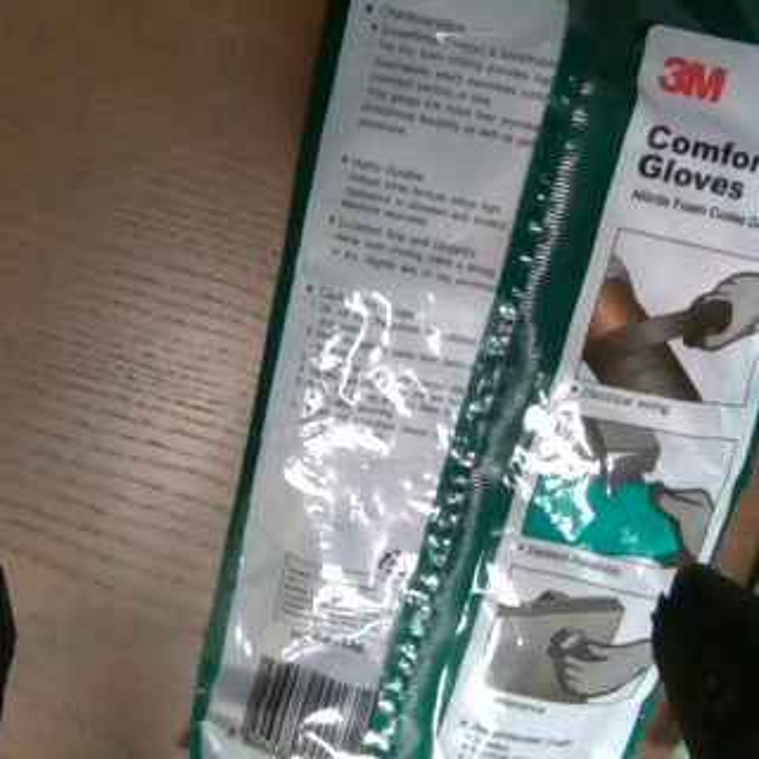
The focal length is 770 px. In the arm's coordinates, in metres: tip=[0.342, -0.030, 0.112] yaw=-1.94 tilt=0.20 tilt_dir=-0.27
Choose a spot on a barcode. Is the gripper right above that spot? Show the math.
Barcode: at (309, 710)
Spot straight below the gripper: (333, 358)
Error right in the image: about -0.005 m
Error up in the image: about -0.109 m
Image right, in the arm's axes = (cos(yaw), sin(yaw)) = (cos(-1.94), sin(-1.94)) = (-0.361, -0.933)
Image up, in the arm's axes = (-sin(yaw), cos(yaw)) = (0.933, -0.361)
Move = error right * image right + error up * image up = -0.005 * (-0.361, -0.933) + (-0.109) * (0.933, -0.361) = (-0.100, 0.044) m
Target = tip + move = (0.342, -0.030) + (-0.100, 0.044) = (0.242, 0.014) m
Distance to move = sqrt((-0.100)^2 + 0.044^2) = 0.109 m
Lined up (within 0.02 m)? 0.109 >= 0.02, so no
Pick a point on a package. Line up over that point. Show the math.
Package: at (615, 72)
Spot straight below the gripper: (333, 358)
Error right in the image: about 0.065 m
Error up in the image: about 0.071 m
Image right, in the arm's axes = (cos(yaw), sin(yaw)) = (cos(-1.94), sin(-1.94)) = (-0.361, -0.933)
Image up, in the arm's axes = (-sin(yaw), cos(yaw)) = (0.933, -0.361)
Move = error right * image right + error up * image up = 0.065 * (-0.361, -0.933) + 0.071 * (0.933, -0.361) = (0.043, -0.086) m
Target = tip + move = (0.342, -0.030) + (0.043, -0.086) = (0.385, -0.116) m
Distance to move = sqrt(0.043^2 + (-0.086)^2) = 0.096 m
Lined up to begin with (within 0.02 m)? 0.096 >= 0.02, so no
